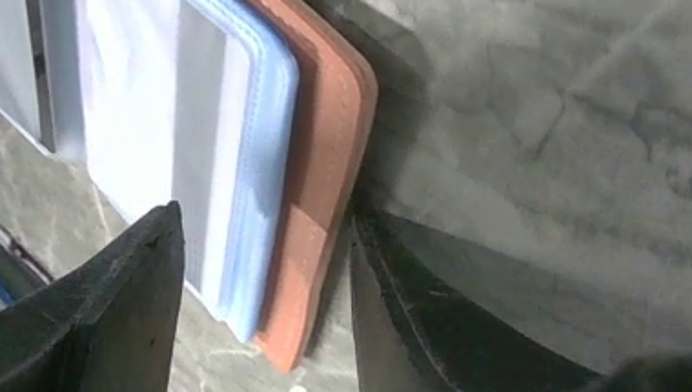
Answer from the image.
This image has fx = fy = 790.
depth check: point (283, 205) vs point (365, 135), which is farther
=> point (283, 205)
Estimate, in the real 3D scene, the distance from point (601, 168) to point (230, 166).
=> 2.9 inches
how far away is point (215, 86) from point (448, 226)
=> 2.0 inches
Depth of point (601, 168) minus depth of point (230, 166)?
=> -1.8 inches
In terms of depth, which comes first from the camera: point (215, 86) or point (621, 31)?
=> point (621, 31)
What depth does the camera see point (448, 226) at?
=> 5.4 inches
